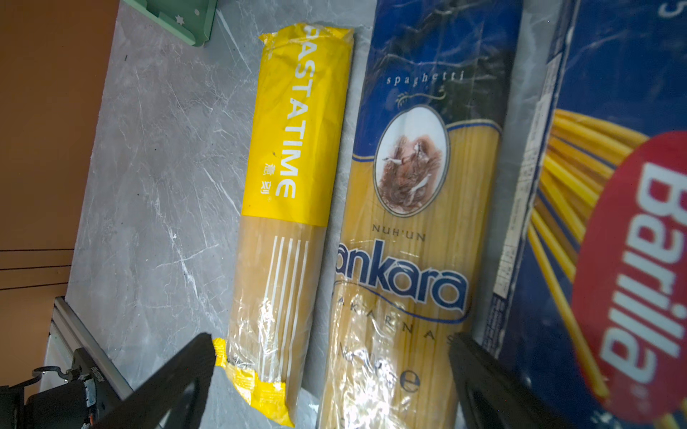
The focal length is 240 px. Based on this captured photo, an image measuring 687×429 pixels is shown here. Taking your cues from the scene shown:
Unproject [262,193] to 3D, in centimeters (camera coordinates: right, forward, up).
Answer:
(-5.3, 17.7, 1.0)

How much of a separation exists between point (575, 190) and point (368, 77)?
0.378 feet

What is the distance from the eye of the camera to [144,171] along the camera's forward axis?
1.207 ft

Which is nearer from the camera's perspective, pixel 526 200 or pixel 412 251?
pixel 526 200

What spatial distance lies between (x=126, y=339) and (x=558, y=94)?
1.664ft

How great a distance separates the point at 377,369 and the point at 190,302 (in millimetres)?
235

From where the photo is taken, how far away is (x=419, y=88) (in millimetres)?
130

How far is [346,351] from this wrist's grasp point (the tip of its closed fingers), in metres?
0.045

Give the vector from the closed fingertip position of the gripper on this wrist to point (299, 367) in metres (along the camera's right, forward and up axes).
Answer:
(-0.023, 0.068, -0.050)

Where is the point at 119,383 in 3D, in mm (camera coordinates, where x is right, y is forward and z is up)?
(-299, 333, -229)

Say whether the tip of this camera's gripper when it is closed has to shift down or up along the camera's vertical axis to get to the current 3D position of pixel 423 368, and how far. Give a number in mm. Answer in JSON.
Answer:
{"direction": "down", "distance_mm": 22}

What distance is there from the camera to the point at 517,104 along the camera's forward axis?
130mm

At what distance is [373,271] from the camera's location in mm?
130

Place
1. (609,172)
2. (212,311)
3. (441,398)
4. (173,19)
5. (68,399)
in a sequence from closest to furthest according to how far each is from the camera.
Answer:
(609,172), (441,398), (212,311), (173,19), (68,399)

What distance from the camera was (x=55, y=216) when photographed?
51.6 centimetres

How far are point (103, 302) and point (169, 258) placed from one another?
21.9 cm

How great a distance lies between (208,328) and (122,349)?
0.699ft

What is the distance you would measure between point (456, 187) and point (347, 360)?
10.3 centimetres

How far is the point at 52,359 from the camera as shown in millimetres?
506

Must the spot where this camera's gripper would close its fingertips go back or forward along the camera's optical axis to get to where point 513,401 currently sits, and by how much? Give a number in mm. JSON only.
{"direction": "back", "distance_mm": 31}

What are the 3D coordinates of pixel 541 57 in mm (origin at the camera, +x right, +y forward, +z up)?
(109, 127, 74)

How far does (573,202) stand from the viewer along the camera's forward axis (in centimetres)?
8.6

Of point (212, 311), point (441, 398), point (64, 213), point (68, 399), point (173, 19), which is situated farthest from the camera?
point (64, 213)

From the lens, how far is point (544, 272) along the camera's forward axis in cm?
8.9

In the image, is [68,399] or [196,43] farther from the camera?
[68,399]

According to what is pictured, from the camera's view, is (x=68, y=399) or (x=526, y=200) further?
(x=68, y=399)

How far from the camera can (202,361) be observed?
8.6cm
